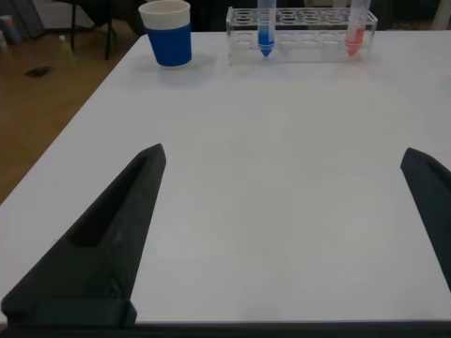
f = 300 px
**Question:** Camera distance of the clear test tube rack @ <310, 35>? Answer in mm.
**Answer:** 510 millimetres.

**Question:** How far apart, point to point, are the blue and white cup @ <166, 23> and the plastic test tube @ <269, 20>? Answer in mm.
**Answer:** 156 millimetres.

